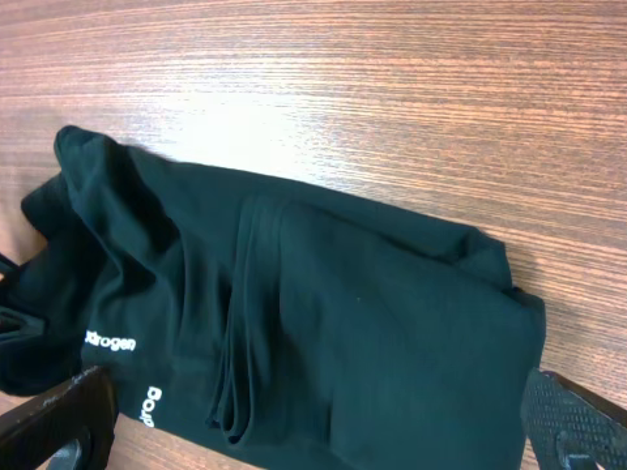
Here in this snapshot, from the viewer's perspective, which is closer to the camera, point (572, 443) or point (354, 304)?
point (572, 443)

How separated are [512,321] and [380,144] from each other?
0.418 ft

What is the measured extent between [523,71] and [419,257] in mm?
119

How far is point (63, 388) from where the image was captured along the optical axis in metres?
0.080

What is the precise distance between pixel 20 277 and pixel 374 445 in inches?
10.98

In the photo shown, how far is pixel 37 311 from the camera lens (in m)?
0.317

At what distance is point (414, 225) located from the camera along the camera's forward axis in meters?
0.240

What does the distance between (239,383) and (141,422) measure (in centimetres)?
12.3

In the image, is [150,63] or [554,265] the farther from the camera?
[150,63]

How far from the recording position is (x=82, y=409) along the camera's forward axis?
0.083 m

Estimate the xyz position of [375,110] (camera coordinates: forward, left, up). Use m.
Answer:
(0.262, -0.039, 0.078)

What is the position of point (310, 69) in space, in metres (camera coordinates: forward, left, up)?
(0.282, 0.002, 0.110)

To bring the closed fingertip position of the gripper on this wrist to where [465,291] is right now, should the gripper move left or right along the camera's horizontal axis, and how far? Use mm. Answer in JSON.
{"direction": "right", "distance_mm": 71}

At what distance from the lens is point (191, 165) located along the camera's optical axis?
11.86 inches

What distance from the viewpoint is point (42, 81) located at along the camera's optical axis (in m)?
0.393

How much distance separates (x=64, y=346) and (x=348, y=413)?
0.229 m

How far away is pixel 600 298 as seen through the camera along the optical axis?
0.680 feet

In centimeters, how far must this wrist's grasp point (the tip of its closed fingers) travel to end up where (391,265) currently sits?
13.3

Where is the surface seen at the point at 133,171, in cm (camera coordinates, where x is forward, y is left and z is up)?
(30.0, 12.5, 4.4)

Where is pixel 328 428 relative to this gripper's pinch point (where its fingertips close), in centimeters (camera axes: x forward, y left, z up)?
(14.7, -0.5, -7.7)

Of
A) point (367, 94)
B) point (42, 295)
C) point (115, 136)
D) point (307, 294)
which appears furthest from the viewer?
point (115, 136)

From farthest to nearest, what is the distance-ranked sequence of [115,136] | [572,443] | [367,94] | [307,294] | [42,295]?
[115,136]
[42,295]
[367,94]
[307,294]
[572,443]

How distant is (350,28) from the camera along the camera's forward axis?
0.894ft

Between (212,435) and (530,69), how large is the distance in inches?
11.69

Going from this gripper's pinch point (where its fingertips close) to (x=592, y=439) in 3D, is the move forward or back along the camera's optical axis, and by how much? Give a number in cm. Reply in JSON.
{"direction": "back", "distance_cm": 2.4}

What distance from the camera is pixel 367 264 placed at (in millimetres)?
226

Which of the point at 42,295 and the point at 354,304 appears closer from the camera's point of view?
the point at 354,304
